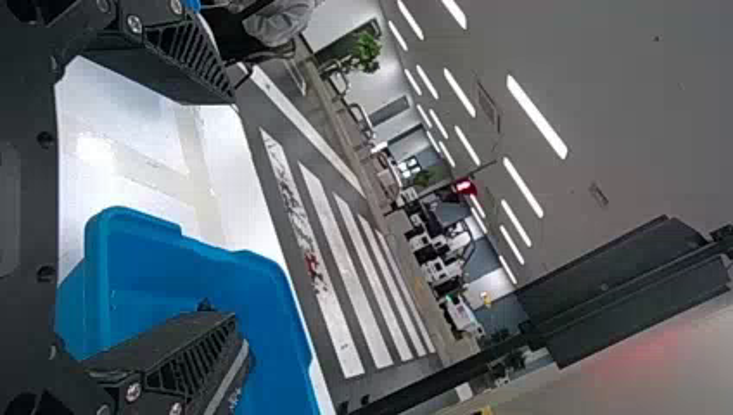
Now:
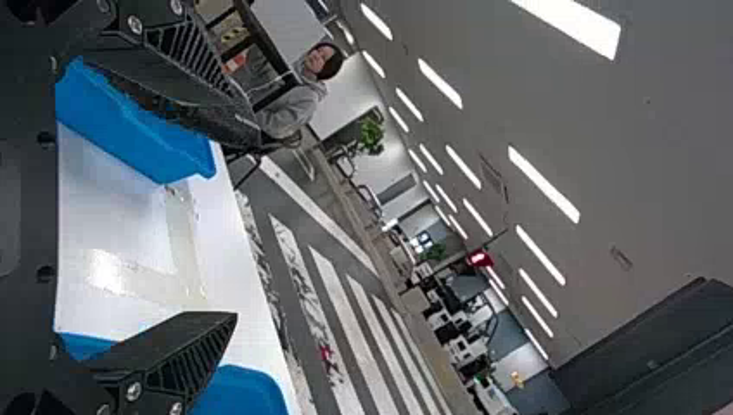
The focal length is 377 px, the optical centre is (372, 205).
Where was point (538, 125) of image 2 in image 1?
[541, 54]
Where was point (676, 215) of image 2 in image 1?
[658, 158]
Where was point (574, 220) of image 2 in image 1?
[562, 156]
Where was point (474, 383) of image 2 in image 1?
[446, 300]
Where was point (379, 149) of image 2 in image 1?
[374, 67]
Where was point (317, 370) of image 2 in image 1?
[303, 277]
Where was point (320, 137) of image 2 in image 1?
[313, 49]
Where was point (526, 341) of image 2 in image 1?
[498, 266]
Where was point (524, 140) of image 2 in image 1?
[524, 71]
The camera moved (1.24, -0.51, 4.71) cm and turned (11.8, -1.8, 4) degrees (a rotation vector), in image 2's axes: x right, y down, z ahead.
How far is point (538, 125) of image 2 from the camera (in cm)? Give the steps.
In image 1: (541, 54)
Lens distortion: small
Without the rotation = (541, 54) rotated by (-11.8, 1.8, -4) degrees = (537, 126)
Disparity in x = 537 - 538 = -1 px, too small to triangulate
Depth: about 379.1 cm
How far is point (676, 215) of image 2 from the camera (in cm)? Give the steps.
In image 1: (658, 158)
Lens distortion: small
Without the rotation = (658, 158) rotated by (-11.8, 1.8, -4) degrees = (673, 215)
Disparity in x = 673 - 676 = -3 px, too small to triangulate
Depth: about 273.3 cm
